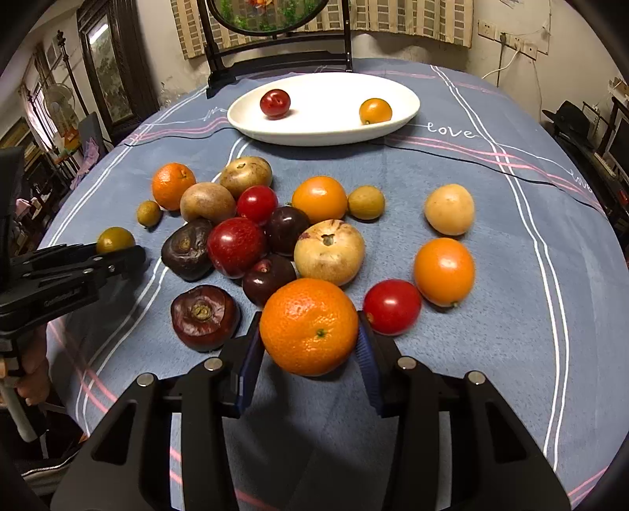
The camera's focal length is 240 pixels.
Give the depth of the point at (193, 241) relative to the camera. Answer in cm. 15.4 cm
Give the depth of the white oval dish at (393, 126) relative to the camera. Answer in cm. 20.7 cm
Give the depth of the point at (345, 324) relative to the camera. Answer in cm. 9.8 cm
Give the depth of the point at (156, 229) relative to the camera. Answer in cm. 19.8 cm
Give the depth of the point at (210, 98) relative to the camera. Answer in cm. 44.9 cm
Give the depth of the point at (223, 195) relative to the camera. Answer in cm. 16.5 cm
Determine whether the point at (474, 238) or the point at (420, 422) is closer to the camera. the point at (420, 422)
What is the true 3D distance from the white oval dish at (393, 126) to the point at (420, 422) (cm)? 24.2 cm
